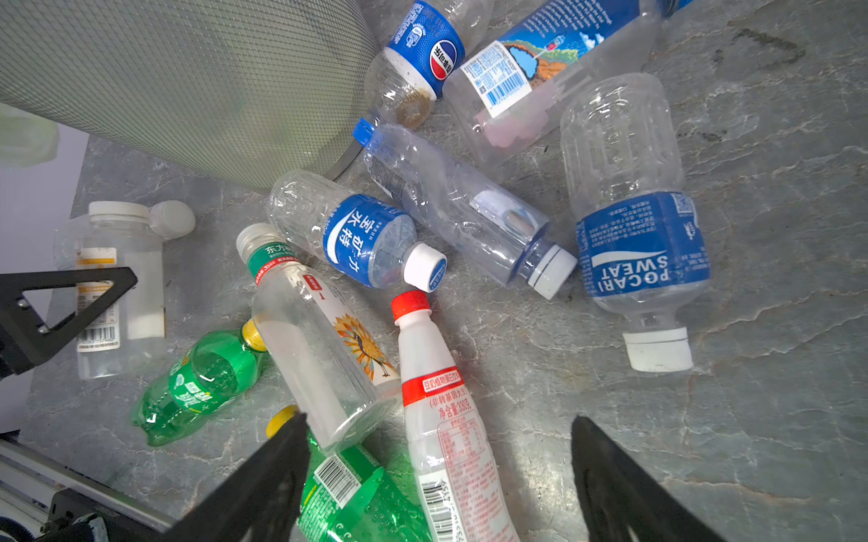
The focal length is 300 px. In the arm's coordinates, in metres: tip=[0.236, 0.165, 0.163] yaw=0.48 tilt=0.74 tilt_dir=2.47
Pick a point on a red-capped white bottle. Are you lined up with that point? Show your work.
Red-capped white bottle: pixel (447, 441)
Spot straight below the gripper: (504, 369)
Offset right in the picture ~ -0.030 m
Offset up in the picture ~ -0.036 m
Picture right, in the arm's axes = (cos(yaw), sin(yaw)) = (cos(0.48), sin(0.48)) = (0.887, 0.462)
Picture up, in the arm's axes = (-sin(yaw), cos(yaw)) = (-0.462, 0.887)
Move = offset right * picture right + offset up * picture up = -0.030 * (0.887, 0.462) + (-0.036) * (-0.462, 0.887) = (-0.010, -0.046) m
New position = tip + move = (0.236, 0.165) + (-0.010, -0.046) = (0.226, 0.119) m
Distance to move = sqrt((-0.010)**2 + (-0.046)**2) = 0.047 m
Lined up (within 0.02 m)? 0.047 >= 0.02, so no
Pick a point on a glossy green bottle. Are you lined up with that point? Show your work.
Glossy green bottle: pixel (218, 369)
Spot straight below the gripper: (504, 369)
Offset right in the picture ~ -0.242 m
Offset up in the picture ~ -0.005 m
Picture right, in the arm's axes = (cos(yaw), sin(yaw)) = (cos(0.48), sin(0.48)) = (0.887, 0.462)
Picture up, in the arm's axes = (-sin(yaw), cos(yaw)) = (-0.462, 0.887)
Move = offset right * picture right + offset up * picture up = -0.242 * (0.887, 0.462) + (-0.005) * (-0.462, 0.887) = (-0.212, -0.116) m
New position = tip + move = (0.236, 0.165) + (-0.212, -0.116) = (0.024, 0.049) m
Distance to move = sqrt((-0.212)**2 + (-0.116)**2) = 0.242 m
Lined up (within 0.02 m)? 0.242 >= 0.02, so no
